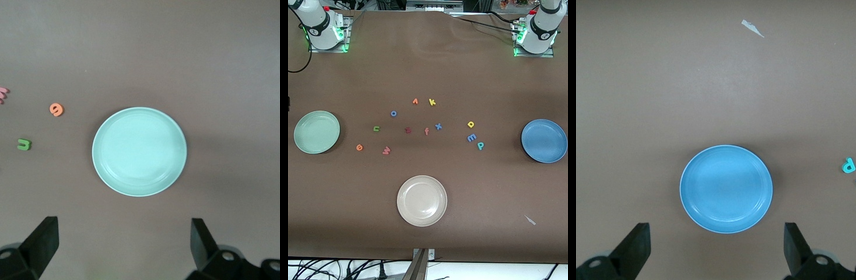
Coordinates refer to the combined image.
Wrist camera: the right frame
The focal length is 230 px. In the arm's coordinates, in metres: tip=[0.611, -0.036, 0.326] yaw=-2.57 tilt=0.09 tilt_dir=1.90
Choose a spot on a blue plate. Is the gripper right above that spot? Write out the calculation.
Blue plate: pixel (726, 188)
Going straight down, the gripper lands at: (730, 146)
Error right in the picture: about -0.011 m
Error up in the picture: about -0.099 m
Picture right, in the arm's axes = (cos(yaw), sin(yaw)) = (cos(-2.57), sin(-2.57)) = (-0.841, -0.541)
Picture up, in the arm's axes = (-sin(yaw), cos(yaw)) = (0.541, -0.841)
Move = error right * picture right + error up * picture up = -0.011 * (-0.841, -0.541) + (-0.099) * (0.541, -0.841) = (-0.044, 0.089) m
New position = tip + move = (0.611, -0.036) + (-0.044, 0.089) = (0.567, 0.053) m
Distance to move = sqrt((-0.044)^2 + 0.089^2) = 0.099 m
Lined up (within 0.02 m)? 0.099 >= 0.02, so no
